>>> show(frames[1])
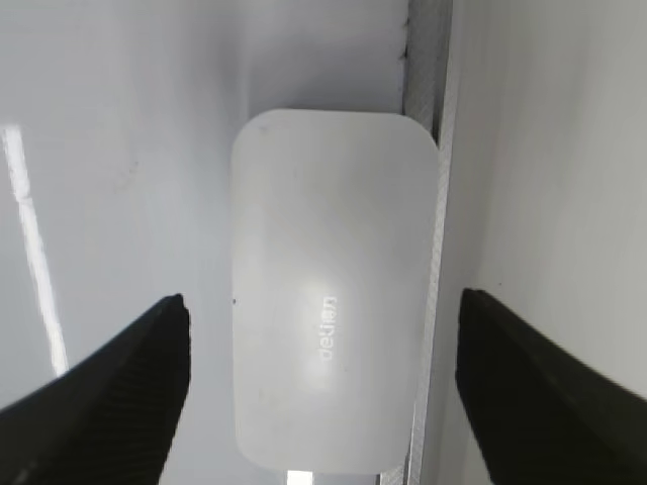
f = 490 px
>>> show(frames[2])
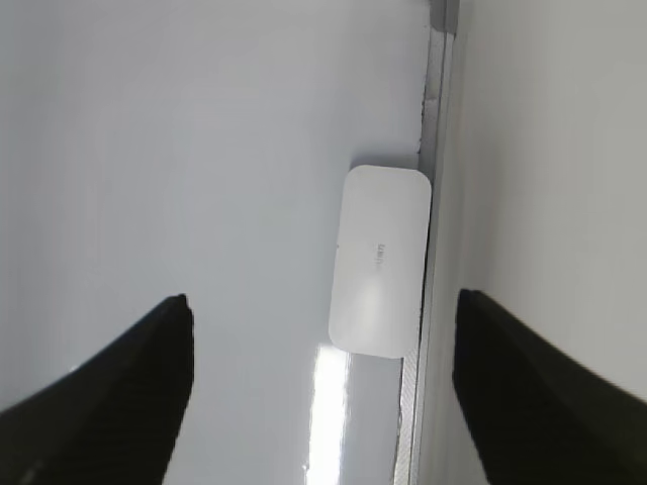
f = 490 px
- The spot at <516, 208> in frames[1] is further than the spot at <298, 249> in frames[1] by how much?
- 2.5 cm
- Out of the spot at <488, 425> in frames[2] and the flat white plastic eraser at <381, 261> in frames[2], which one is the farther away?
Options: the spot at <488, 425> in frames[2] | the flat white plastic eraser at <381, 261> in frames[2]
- the flat white plastic eraser at <381, 261> in frames[2]
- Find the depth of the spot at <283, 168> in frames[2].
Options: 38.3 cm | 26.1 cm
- 38.3 cm
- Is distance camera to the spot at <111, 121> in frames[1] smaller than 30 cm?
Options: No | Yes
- Yes
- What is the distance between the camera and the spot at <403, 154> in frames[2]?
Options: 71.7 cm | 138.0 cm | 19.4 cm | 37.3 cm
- 37.3 cm
